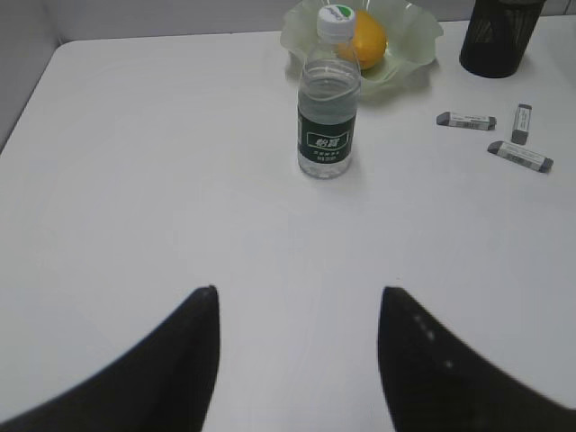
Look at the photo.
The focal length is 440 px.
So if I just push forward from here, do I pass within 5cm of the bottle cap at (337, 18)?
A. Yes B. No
B

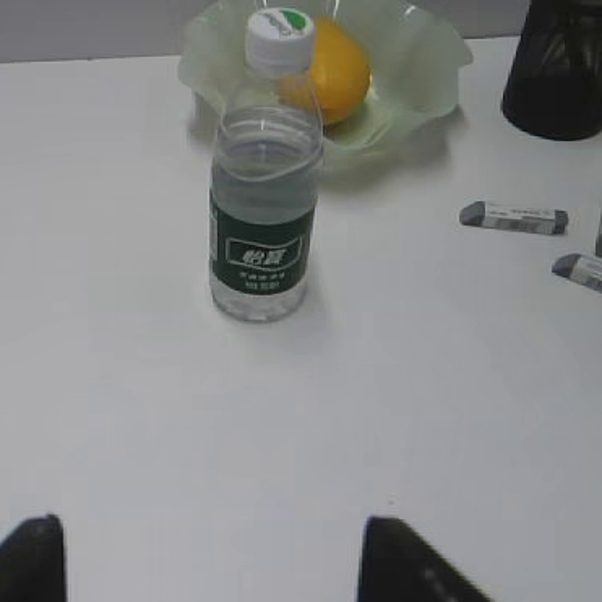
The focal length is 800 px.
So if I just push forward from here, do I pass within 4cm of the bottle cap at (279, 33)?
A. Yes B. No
B

